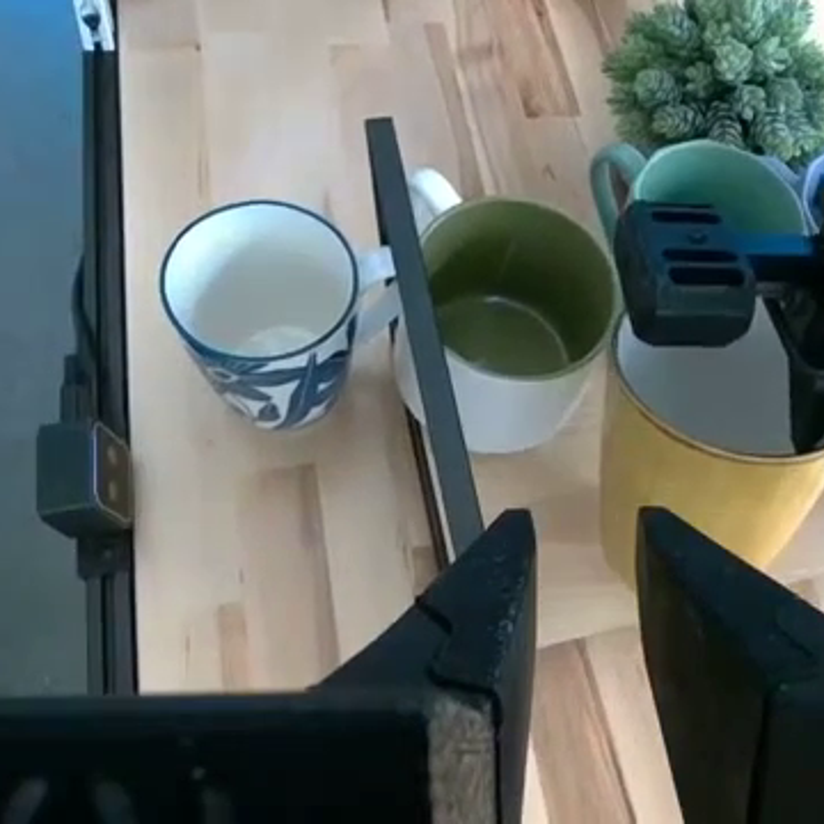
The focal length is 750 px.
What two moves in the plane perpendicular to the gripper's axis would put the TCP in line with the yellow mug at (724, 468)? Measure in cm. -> Aligning the claw with the yellow mug at (724, 468) in the tool frame takes 5.7 cm to the right and 4.8 cm down.
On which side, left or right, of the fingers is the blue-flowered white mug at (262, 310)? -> My answer: left.
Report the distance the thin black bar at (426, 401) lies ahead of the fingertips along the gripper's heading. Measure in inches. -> 5.4 in more.
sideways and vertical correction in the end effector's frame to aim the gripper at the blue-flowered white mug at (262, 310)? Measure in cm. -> You'd move 14.9 cm to the left and 3.1 cm down.
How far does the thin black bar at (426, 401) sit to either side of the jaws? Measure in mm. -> It comes to 42 mm to the left.
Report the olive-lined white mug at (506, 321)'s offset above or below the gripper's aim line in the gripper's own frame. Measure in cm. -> The up/down move of the end effector in its own frame that lines it up with the olive-lined white mug at (506, 321) is 4.0 cm down.
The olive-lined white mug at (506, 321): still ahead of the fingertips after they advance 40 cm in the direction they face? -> no
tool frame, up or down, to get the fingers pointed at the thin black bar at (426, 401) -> In the gripper frame, the vertical direction toward the thin black bar at (426, 401) is down.
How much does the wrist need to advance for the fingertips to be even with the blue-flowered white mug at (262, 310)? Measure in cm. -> Looks like 29.5 cm.
